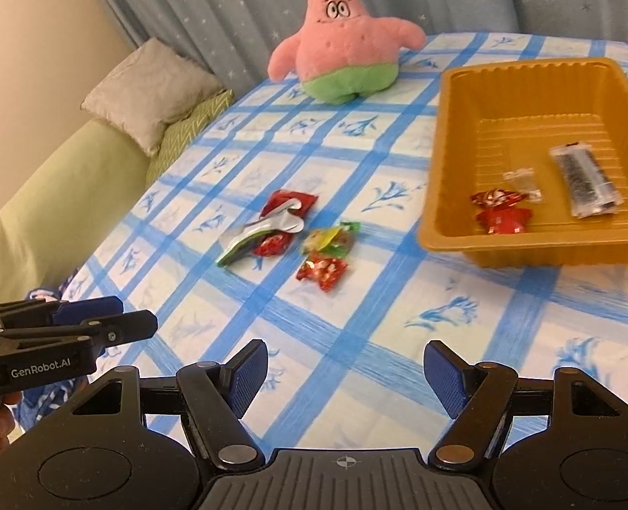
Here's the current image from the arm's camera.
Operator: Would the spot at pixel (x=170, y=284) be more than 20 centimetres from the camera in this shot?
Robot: yep
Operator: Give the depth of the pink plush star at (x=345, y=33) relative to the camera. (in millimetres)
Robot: 472 millimetres
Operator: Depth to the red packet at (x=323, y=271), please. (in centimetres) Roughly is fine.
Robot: 34 centimetres
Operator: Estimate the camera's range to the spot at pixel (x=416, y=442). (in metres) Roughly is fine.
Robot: 0.22 metres
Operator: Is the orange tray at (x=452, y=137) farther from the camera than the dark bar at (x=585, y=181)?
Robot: yep
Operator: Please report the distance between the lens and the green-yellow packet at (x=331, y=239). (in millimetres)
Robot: 358 millimetres
